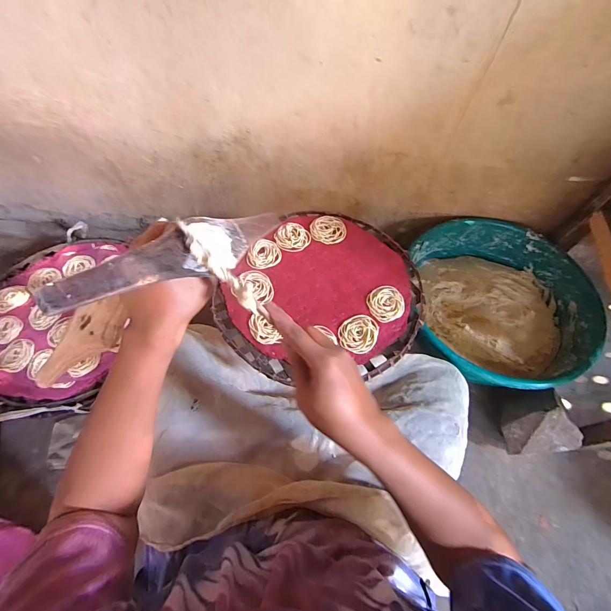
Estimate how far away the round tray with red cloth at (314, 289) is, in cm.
62.5
